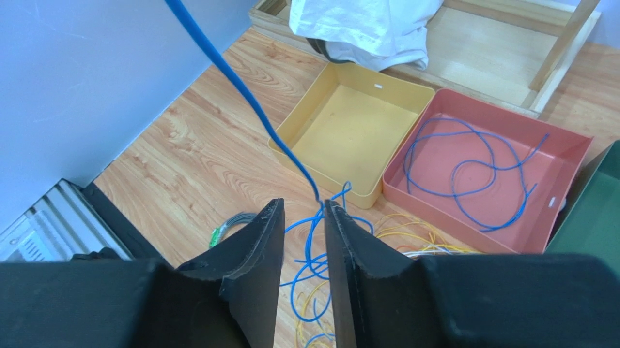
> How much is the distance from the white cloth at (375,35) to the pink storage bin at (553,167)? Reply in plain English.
Going straight from the white cloth at (375,35) to the pink storage bin at (553,167) covers 31.4 centimeters.
